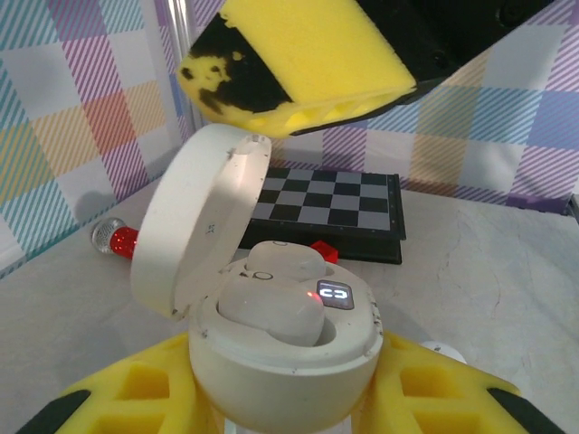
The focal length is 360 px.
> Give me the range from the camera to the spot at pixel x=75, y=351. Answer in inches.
Roughly 14.3 in.
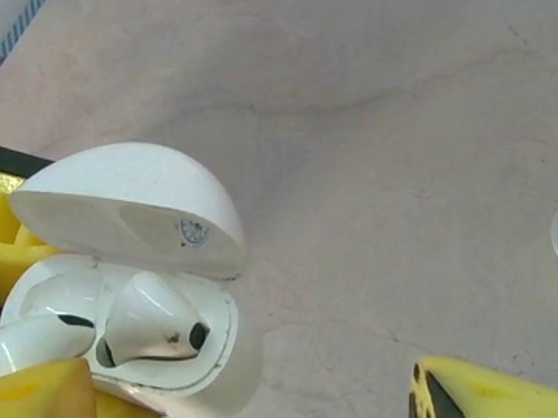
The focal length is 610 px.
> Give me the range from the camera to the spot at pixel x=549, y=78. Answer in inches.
Roughly 13.4 in.
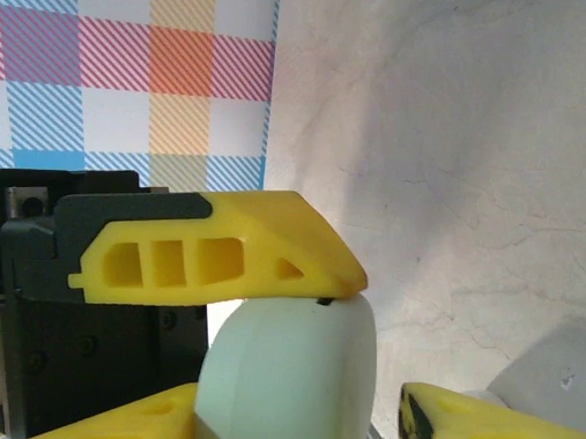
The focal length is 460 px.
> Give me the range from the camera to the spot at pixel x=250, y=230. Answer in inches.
Roughly 3.8 in.
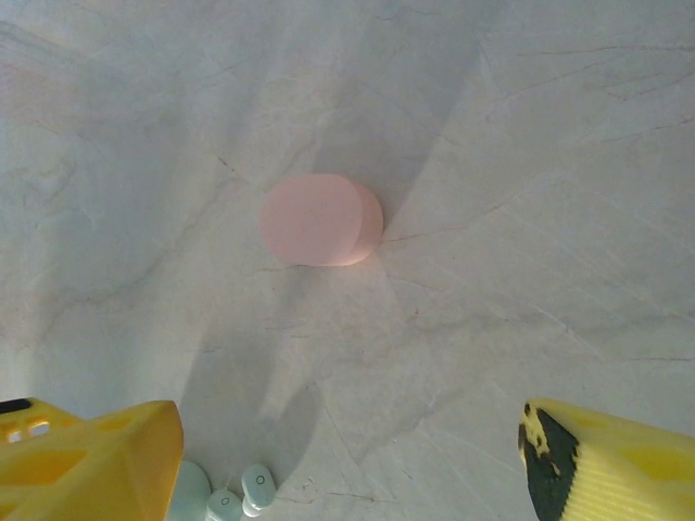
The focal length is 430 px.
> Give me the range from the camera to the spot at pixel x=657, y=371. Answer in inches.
Roughly 5.4 in.
